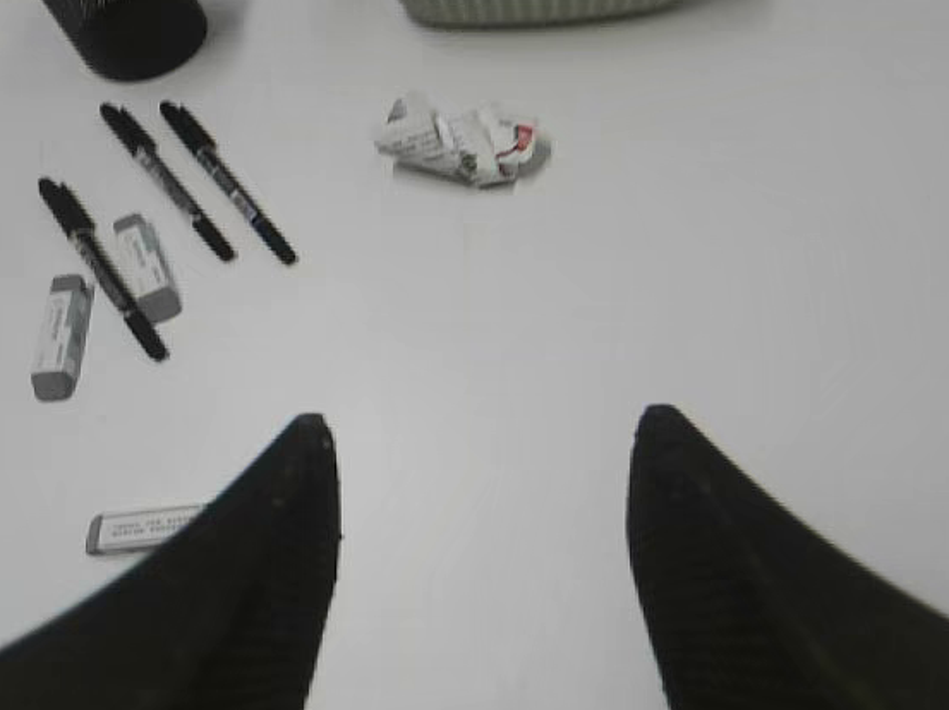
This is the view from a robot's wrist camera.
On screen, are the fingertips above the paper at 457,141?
no
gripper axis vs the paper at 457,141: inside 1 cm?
no
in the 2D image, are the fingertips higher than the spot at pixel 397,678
yes
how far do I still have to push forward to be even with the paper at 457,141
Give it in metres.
0.306
